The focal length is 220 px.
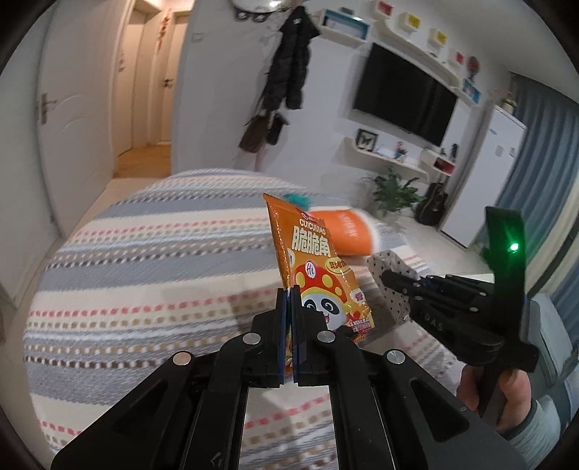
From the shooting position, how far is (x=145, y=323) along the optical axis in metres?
0.168

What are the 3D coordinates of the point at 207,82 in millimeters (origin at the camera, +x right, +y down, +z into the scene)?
(-584, -1123, 1222)

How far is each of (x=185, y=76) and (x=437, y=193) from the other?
8.786 feet

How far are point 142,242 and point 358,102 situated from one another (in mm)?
1749

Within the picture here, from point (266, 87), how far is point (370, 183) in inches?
52.59

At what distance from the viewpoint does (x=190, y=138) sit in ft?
4.832

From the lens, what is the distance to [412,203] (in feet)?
5.673

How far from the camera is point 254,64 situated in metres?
1.195

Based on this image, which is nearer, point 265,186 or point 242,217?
point 242,217

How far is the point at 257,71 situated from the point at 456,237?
2.628 metres

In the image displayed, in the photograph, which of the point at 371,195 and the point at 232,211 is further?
the point at 371,195

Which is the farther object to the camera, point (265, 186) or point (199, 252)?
point (265, 186)

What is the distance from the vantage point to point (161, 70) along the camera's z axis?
1989 mm

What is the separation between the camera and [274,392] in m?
0.158

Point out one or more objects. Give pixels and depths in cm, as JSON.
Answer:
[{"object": "spotted wrapper", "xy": [393, 289], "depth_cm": 20.8}, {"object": "orange snack bag", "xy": [315, 264], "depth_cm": 15.6}, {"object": "striped bed", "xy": [145, 271], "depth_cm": 20.9}]

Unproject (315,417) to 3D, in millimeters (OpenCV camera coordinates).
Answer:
(22, 153, 145)

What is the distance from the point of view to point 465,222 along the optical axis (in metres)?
1.963

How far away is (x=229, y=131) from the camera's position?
1.498 m
